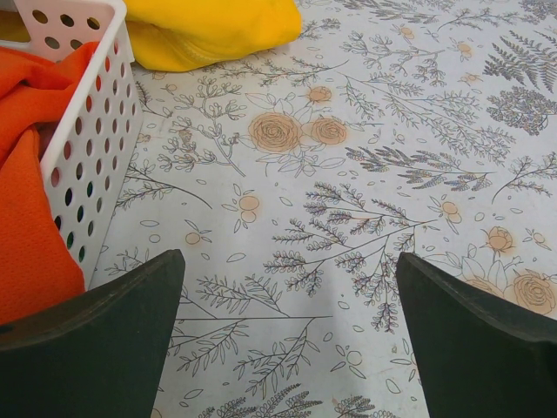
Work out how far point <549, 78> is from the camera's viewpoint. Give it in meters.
0.338 m.
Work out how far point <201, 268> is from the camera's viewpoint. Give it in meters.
0.220 m.
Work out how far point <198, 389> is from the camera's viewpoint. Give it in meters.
0.187 m.
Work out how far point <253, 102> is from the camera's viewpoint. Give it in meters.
0.293 m.
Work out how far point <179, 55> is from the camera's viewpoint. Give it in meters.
0.287 m.
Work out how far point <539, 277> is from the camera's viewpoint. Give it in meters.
0.230 m.
